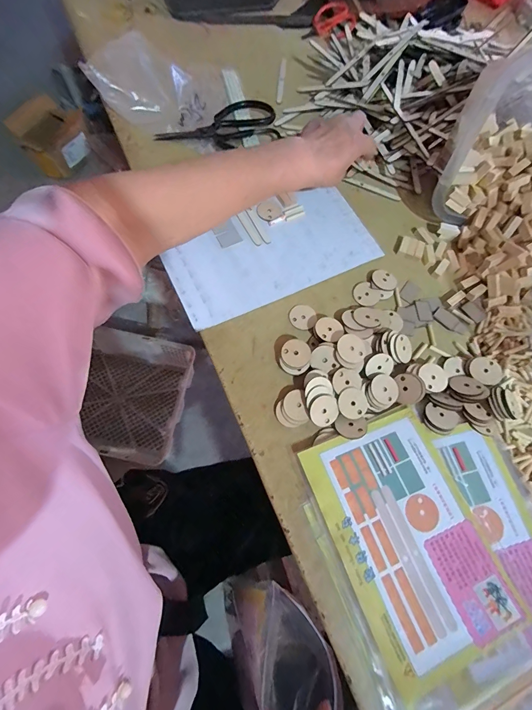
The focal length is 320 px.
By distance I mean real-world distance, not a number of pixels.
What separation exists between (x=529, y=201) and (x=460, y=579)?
45.2 centimetres

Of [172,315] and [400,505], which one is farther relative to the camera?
[172,315]

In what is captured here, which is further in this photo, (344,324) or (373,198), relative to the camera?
(373,198)

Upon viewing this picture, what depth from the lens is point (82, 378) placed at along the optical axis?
258mm

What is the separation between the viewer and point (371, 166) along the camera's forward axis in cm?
50.4

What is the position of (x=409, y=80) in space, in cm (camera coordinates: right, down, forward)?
(22.1, -42.3, 49.8)

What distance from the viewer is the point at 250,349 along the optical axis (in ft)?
1.26

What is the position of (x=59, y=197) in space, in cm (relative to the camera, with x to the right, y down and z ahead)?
(-14.7, -11.2, 22.9)

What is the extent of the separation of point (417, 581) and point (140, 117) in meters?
0.70

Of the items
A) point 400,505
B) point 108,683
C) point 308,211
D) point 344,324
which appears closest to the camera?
point 108,683

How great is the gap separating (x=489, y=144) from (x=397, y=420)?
15.86 inches

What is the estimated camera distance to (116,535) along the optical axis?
0.27 meters

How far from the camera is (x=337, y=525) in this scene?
1.012 ft

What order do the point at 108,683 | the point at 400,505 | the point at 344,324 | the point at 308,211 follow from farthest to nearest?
the point at 308,211, the point at 344,324, the point at 400,505, the point at 108,683

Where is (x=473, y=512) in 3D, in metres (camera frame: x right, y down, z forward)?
(0.207, 0.157, 0.321)

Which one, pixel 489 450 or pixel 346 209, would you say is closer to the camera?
pixel 489 450

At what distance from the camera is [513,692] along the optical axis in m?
0.26

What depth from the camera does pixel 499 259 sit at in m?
0.42

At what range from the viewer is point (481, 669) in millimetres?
266

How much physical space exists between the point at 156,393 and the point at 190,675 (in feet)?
2.70

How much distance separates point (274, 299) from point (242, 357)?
0.09 meters

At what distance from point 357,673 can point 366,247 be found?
1.516 ft

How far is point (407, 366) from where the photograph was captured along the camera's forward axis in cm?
38.1
